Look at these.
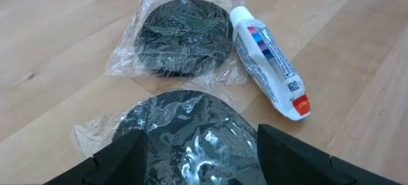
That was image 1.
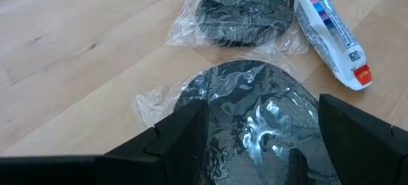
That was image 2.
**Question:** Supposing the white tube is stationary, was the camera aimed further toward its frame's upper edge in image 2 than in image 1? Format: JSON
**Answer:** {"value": "no"}

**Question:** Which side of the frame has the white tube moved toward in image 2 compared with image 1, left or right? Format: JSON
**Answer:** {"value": "right"}

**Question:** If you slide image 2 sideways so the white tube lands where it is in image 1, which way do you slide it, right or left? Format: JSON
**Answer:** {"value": "left"}

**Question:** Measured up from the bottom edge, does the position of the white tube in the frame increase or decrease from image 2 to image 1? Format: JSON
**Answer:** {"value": "decrease"}

